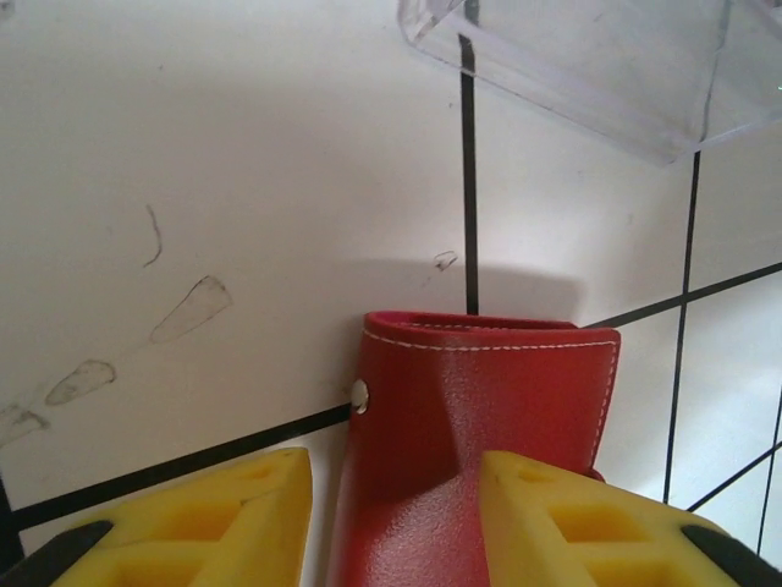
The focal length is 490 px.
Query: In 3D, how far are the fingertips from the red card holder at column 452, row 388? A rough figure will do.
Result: ~2cm
